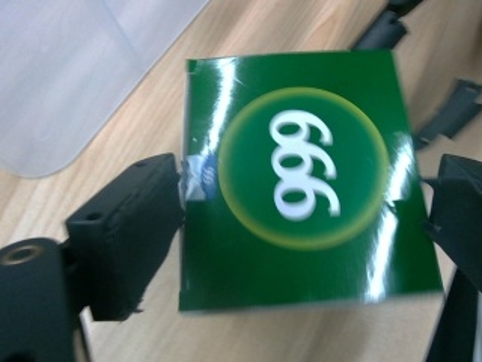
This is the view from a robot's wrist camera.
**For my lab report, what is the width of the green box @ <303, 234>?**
Approx. 7.3 centimetres.

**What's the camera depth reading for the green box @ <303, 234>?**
Approx. 9.7 centimetres.

